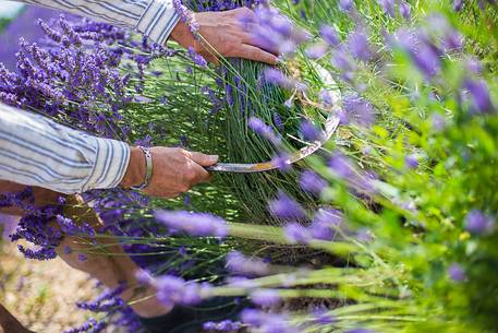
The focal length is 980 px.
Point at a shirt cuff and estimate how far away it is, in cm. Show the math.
Position in the image: (108, 164)
Endpoints: (96, 189), (119, 141)
Apparent size = √((119 - 96)² + (189 - 141)²) = 53 px
Physical size ≈ 8.8 cm
Depth = focal length × physical size / apparent size = 980 × 8.8 / 53 = 162.7 cm
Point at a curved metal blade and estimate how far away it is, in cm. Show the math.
Position in the image: (303, 151)
Endpoints: (214, 171), (340, 98)
Apparent size = √((340 - 214)² + (171 - 98)²) = 146 px
Physical size ≈ 25.6 cm
Depth = focal length × physical size / apparent size = 980 × 25.6 / 146 = 171.8 cm
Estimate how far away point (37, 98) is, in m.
1.92
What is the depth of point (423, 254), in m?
1.22
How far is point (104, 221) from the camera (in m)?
2.08
